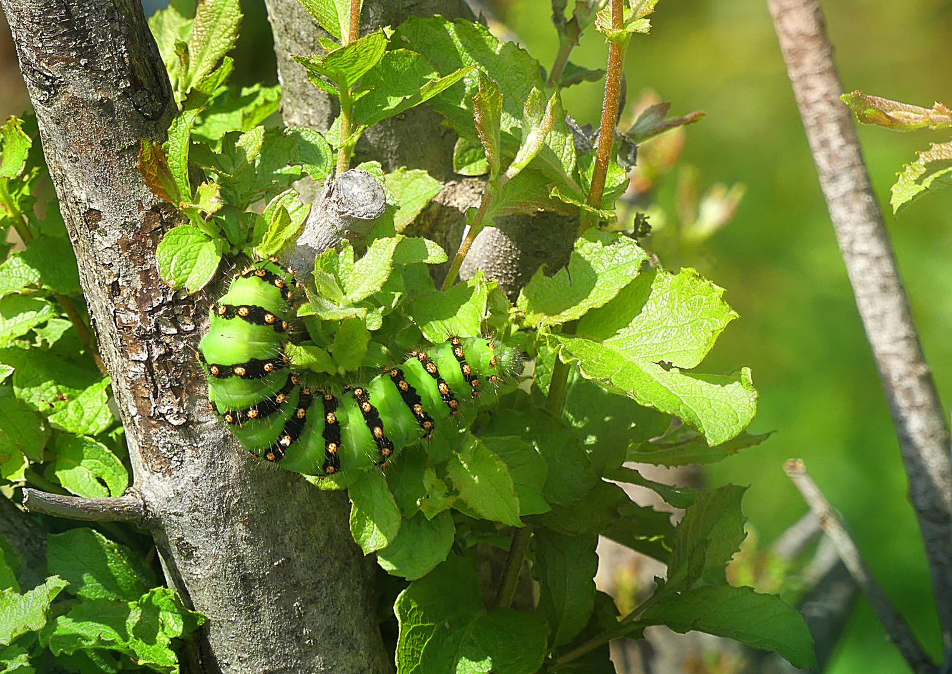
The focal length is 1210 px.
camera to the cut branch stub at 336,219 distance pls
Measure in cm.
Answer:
Approximately 14.8 cm.
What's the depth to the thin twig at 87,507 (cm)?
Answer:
Approximately 15.0 cm.
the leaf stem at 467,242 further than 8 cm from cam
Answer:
Yep.
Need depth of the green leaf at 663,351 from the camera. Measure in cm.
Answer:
Approximately 14.9 cm.
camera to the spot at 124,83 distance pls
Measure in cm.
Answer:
Approximately 14.4 cm.
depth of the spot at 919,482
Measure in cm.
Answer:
Approximately 18.9 cm.
